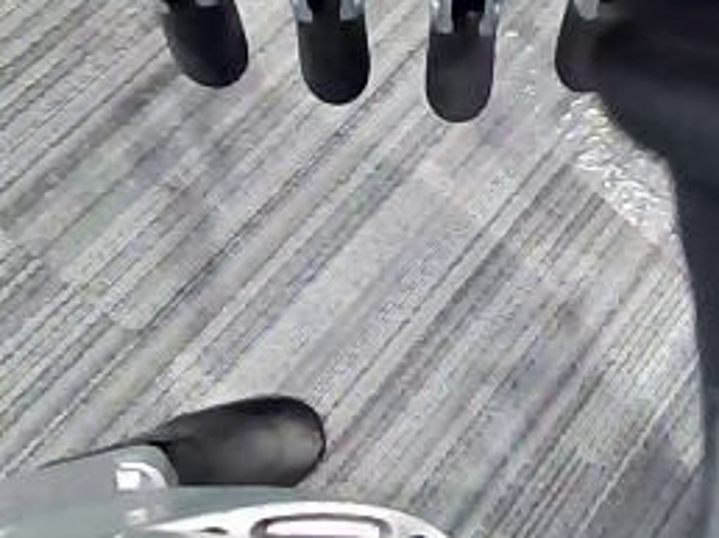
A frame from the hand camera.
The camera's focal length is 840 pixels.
Q1. If I'm looking through this camera, how far away is the spot at column 285, row 269 (centimeters)? Answer in a sentence.
A1. It's about 59.9 centimeters away.

Q2. How far is the spot at column 455, row 294 from me, looking through this camera (centimeters)? Tell me briefly.
A2. About 62.0 centimeters.

Q3. Between the spot at column 645, row 369 and the spot at column 271, row 383, what's the distance (centimeters)? Answer in a sentence.
A3. I get 28.6 centimeters.

